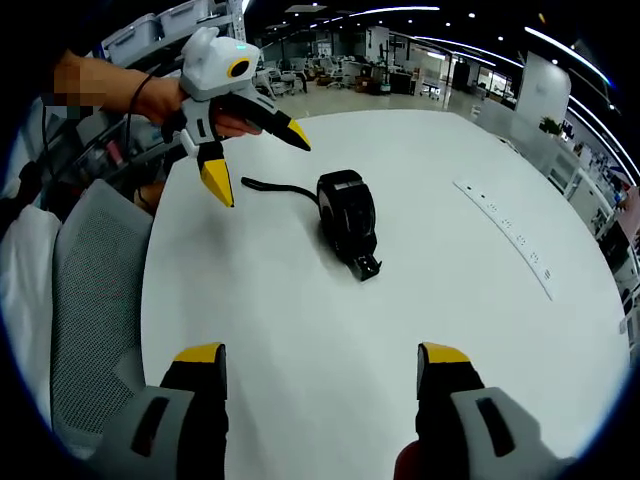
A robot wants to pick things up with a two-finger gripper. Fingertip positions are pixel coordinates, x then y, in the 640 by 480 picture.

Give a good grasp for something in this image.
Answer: [[310, 218], [384, 205]]

